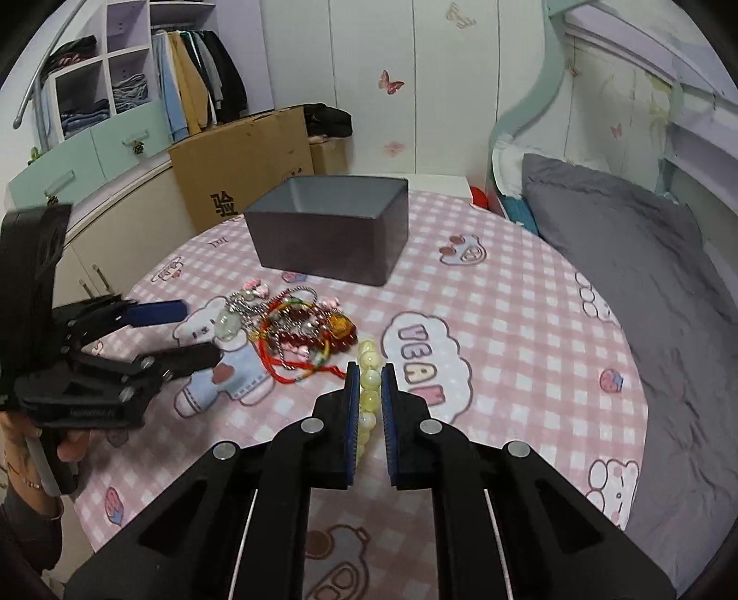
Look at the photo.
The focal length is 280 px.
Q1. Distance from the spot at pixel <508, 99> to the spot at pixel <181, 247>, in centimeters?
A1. 141.8 centimeters

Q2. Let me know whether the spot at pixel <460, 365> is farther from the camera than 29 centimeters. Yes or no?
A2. No

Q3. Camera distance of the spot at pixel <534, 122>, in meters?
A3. 0.997 meters

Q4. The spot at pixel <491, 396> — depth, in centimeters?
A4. 16.4 centimeters

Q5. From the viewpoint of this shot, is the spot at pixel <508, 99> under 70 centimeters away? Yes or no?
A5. No

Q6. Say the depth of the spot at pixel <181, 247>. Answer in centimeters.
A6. 34.8 centimeters

